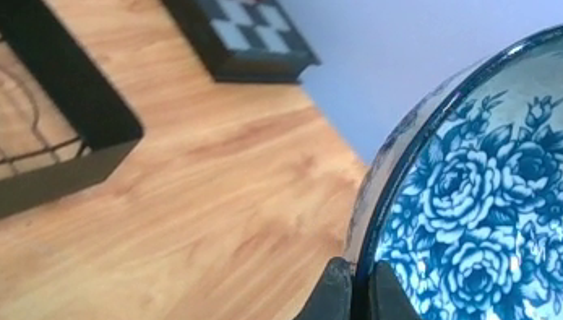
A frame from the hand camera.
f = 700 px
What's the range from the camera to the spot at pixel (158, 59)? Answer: 26.8 in
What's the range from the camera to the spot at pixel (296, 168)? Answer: 28.4 in
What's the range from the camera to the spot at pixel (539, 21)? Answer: 29.3 in
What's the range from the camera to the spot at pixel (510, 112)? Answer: 6.5 in
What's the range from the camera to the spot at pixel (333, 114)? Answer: 34.6 in
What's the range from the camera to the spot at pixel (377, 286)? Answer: 4.9 in
